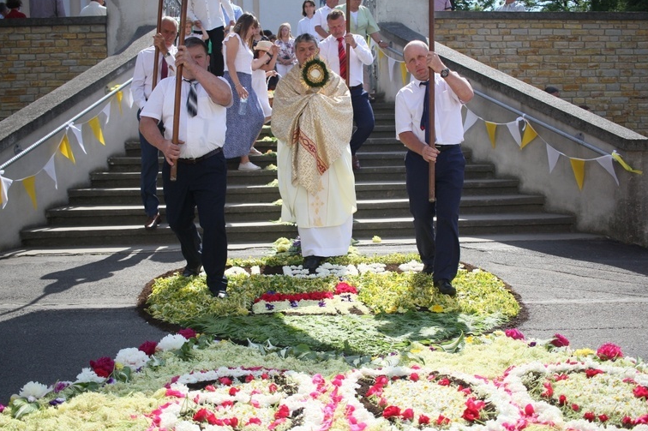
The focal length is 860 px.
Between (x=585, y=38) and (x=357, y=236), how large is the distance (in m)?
8.23

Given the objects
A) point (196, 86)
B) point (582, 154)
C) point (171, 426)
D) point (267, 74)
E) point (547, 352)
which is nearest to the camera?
point (171, 426)

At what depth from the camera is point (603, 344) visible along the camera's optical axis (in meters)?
5.45

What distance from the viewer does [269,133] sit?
42.6 ft

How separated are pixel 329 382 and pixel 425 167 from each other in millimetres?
2896

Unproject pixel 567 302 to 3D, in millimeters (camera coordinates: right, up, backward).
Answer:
(1982, -713, -7032)

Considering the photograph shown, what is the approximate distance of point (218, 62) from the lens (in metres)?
10.4

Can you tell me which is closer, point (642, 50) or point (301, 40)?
point (301, 40)

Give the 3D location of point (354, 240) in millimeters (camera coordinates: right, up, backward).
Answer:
(345, -281, -9765)

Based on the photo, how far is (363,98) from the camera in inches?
440

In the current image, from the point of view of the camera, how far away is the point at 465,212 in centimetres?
1086

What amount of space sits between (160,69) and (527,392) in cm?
636

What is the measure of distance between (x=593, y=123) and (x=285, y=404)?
22.6 ft

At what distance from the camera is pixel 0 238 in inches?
383

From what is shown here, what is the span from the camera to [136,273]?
8409 mm

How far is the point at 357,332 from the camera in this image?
20.1 ft

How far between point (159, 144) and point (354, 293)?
2.05m

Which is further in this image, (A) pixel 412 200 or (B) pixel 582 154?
(B) pixel 582 154

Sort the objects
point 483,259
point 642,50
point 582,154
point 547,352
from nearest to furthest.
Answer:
point 547,352, point 483,259, point 582,154, point 642,50

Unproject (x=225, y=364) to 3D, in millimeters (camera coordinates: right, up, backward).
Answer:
(-605, -919, -5313)

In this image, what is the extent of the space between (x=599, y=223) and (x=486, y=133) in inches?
96.2

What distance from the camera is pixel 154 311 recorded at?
685 centimetres

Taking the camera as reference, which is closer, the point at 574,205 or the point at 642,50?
the point at 574,205
